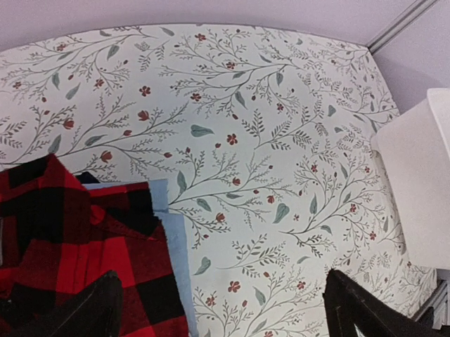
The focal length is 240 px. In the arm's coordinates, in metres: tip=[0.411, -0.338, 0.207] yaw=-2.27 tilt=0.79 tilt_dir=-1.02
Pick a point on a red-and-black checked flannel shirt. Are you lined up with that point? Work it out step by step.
Red-and-black checked flannel shirt: at (67, 233)
Where the gripper would land if it went straight down: (183, 258)
Error right in the picture ≈ -0.089 m
Error up in the picture ≈ 0.017 m
Picture right, in the arm's axes = (cos(yaw), sin(yaw)) = (cos(-2.27), sin(-2.27)) = (-0.644, -0.765)
Picture up, in the arm's axes = (-sin(yaw), cos(yaw)) = (0.765, -0.644)
Move = error right * picture right + error up * picture up = -0.089 * (-0.644, -0.765) + 0.017 * (0.765, -0.644) = (0.070, 0.057) m
Goal = tip + move = (0.411, -0.338) + (0.070, 0.057) = (0.481, -0.281) m
Distance to move = sqrt(0.070^2 + 0.057^2) = 0.090 m
Lined up (within 0.02 m)? 0.090 >= 0.02, so no
